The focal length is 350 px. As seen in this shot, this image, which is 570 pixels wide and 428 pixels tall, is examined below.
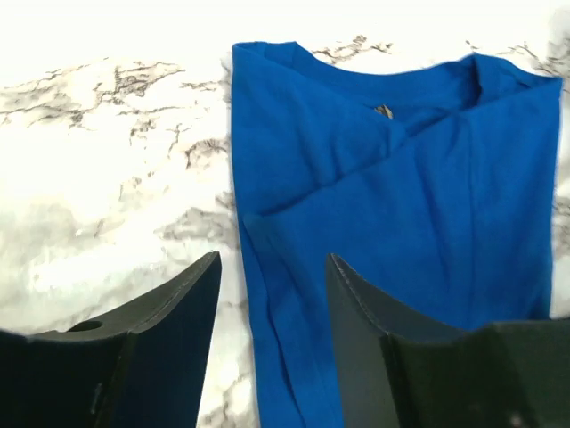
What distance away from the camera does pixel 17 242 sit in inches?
7.35

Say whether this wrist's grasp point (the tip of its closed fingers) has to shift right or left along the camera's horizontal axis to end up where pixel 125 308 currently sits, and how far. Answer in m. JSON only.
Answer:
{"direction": "left", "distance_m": 0.035}

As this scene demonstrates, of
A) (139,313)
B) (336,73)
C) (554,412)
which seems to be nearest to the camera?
(554,412)

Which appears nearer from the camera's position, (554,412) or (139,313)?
(554,412)

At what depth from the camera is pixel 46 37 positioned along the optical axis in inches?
7.49

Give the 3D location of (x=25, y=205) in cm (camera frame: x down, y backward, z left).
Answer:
(-0.7, -18.8, 14.3)

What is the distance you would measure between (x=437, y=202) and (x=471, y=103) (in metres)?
0.077

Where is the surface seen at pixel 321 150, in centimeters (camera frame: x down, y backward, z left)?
(-4.2, -21.8, -2.1)

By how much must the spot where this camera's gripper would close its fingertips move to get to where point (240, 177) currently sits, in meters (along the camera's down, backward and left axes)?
(-0.043, -0.063, 0.022)

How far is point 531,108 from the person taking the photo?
9.46 inches

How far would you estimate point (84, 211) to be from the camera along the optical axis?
194 millimetres

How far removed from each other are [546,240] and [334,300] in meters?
0.205

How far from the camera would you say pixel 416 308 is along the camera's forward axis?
232 millimetres

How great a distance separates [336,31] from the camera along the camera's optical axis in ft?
0.757

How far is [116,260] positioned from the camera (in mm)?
198

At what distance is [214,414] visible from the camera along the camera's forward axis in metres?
0.211

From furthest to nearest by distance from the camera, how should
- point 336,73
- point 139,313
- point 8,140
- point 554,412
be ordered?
point 336,73 > point 8,140 > point 139,313 > point 554,412

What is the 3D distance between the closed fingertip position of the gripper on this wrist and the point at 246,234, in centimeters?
6.7

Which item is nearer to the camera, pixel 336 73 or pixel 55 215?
pixel 55 215

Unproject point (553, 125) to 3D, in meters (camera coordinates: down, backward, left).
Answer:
(-0.065, -0.243, -0.188)

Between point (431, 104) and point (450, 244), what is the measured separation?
3.81 inches

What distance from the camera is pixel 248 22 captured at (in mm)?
217

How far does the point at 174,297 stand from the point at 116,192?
128mm

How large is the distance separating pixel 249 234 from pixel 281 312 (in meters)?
0.051

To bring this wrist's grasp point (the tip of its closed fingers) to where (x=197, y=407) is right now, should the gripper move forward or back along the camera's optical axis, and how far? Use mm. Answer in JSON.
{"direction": "back", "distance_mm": 40}

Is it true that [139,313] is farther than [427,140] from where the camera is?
No

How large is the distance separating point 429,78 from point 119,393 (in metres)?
0.254
